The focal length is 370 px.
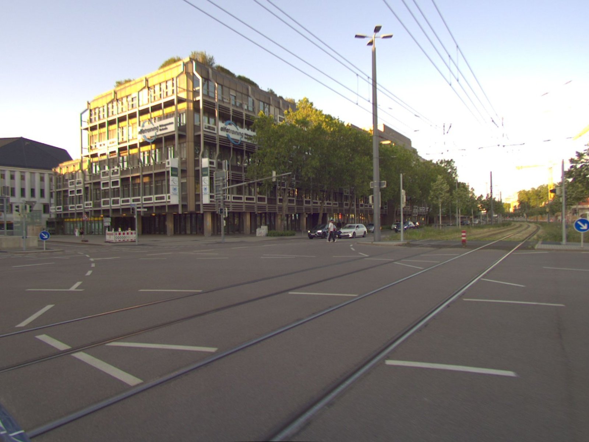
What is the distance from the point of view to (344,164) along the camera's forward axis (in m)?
48.4

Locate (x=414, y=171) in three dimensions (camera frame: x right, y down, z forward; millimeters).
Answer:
(25211, -10161, 78892)

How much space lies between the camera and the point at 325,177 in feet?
159

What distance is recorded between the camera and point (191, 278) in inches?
401

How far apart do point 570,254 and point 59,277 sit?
1987 centimetres

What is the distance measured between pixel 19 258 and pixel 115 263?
8.36 meters

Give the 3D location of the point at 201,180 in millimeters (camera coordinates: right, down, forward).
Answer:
(-10872, -4632, 42447)

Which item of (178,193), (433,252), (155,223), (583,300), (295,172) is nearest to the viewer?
(583,300)

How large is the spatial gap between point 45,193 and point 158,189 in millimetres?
40681

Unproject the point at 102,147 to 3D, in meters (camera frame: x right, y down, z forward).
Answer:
(-27.12, -10.07, 50.72)

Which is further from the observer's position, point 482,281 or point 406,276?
point 406,276

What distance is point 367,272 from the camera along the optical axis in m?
11.2

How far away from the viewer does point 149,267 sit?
13427 millimetres

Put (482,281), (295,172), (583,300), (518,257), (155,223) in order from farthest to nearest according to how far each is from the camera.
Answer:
(155,223) > (295,172) > (518,257) > (482,281) > (583,300)

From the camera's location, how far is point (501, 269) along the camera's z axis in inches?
462

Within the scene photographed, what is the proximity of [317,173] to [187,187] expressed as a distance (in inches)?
696

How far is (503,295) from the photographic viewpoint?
755cm

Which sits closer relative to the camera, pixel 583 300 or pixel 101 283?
pixel 583 300

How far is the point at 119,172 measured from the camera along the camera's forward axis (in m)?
49.1

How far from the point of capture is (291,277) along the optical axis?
34.1ft

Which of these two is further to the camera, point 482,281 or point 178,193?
point 178,193

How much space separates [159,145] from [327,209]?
108 ft

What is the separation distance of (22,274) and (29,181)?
76030 millimetres
